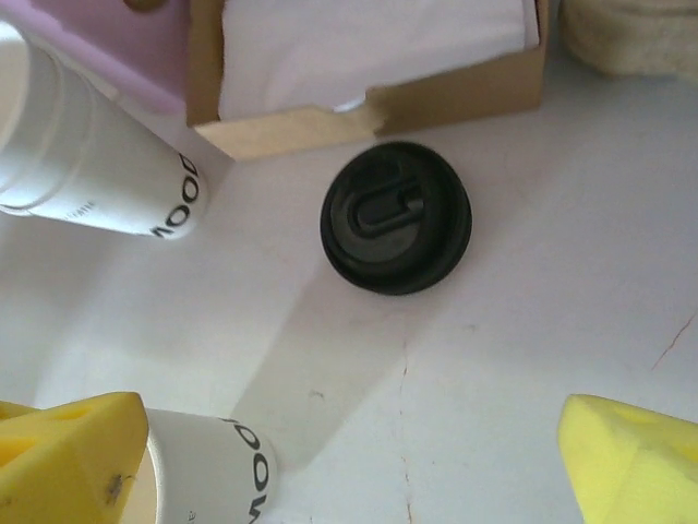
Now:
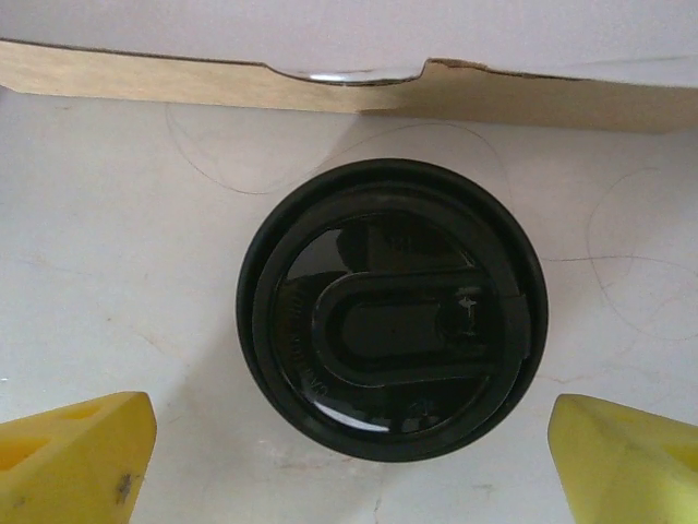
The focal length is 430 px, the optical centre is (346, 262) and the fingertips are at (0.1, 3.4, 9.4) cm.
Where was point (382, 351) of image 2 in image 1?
[375, 217]
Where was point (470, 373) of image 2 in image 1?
[416, 215]
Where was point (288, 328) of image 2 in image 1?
[336, 220]
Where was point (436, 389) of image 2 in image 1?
[403, 228]
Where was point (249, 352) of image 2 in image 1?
[324, 240]
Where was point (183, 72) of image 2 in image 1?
[290, 120]
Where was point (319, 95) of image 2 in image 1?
[345, 123]
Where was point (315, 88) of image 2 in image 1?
[341, 118]
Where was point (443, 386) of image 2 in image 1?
[405, 226]
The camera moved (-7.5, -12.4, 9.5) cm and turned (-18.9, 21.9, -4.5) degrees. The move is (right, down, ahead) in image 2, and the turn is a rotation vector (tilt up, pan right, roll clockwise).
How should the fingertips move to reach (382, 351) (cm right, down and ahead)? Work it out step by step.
Match in image 1: (375, 217)
Lens distortion: small
With the camera's turn undone = (375, 217) rotated by (18.9, -21.9, 4.5) degrees = (209, 50)
Disparity in y = 50 - 351 = -301 px
Pixels from centre = 50 - 262 = -212 px
Depth = (focal length × move down - pixels from centre × move ahead) / disparity = (430 × (-12.4) - (-212) × 9.5) / (-301) = (-5332 - (-2014)) / (-301) = -3318 / (-301) = 11.0 cm
Right of the camera = (x - centre x) × depth / focal length = (382 - 346) × 11.0 / 430 = 0.9 cm
Down from the camera = (y - centre y) × depth / focal length = (351 - 262) × 11.0 / 430 = 2.3 cm
From the fingertips = (right, down, depth) - fingertips = (0.9, 2.3, 11.0) - (0.1, 3.4, 9.4) = (0.8, -1.1, 1.6) cm
Would the fingertips close on that exact spot? no
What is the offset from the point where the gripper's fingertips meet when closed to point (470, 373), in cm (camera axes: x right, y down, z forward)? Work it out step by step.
Match in image 1: (416, 215)
Lens distortion: small
With the camera's turn undone = (416, 215) rotated by (18.9, -21.9, 4.5) degrees = (257, 57)
Disparity in y = 57 - 373 = -316 px
Pixels from centre = 57 - 262 = -205 px
Depth = (focal length × move down - pixels from centre × move ahead) / disparity = (430 × (-12.4) - (-205) × 9.5) / (-316) = (-5332 - (-1947.5)) / (-316) = -3384.5 / (-316) = 10.7 cm
Right of the camera = (x - centre x) × depth / focal length = (470 - 346) × 10.7 / 430 = 3.1 cm
Down from the camera = (y - centre y) × depth / focal length = (373 - 262) × 10.7 / 430 = 2.8 cm
From the fingertips = (right, down, depth) - fingertips = (3.1, 2.8, 10.7) - (0.1, 3.4, 9.4) = (3.0, -0.6, 1.3) cm
Would the fingertips close on that exact spot? maybe
